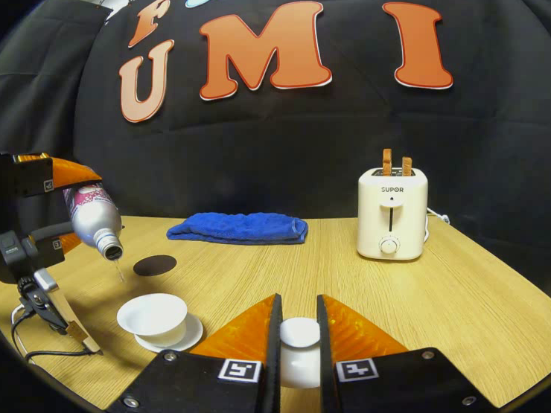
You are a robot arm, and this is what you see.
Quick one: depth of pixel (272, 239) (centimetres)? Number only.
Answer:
52.9
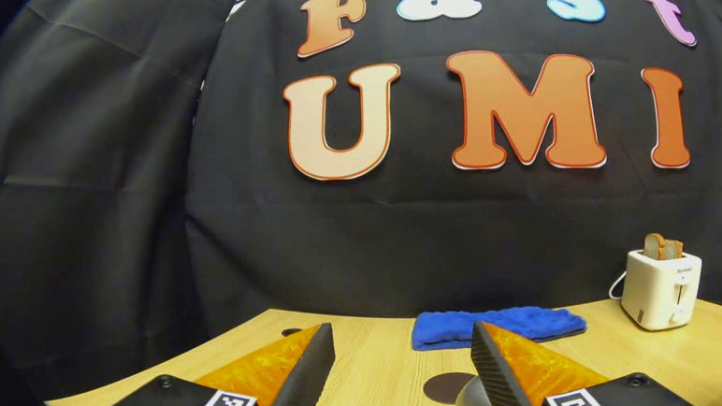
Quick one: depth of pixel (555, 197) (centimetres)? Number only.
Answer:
54.5
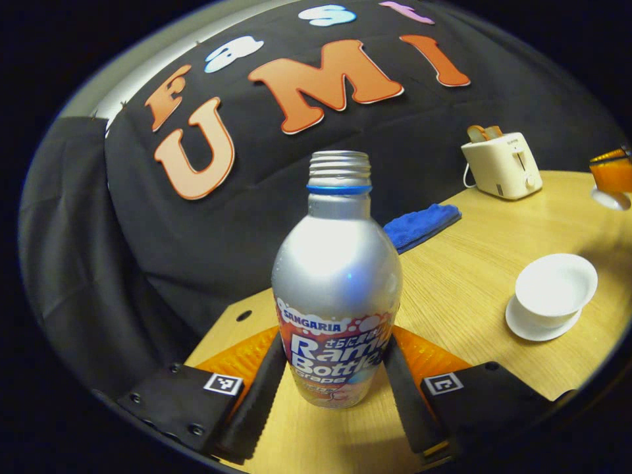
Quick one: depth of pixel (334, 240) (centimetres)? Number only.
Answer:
8.1
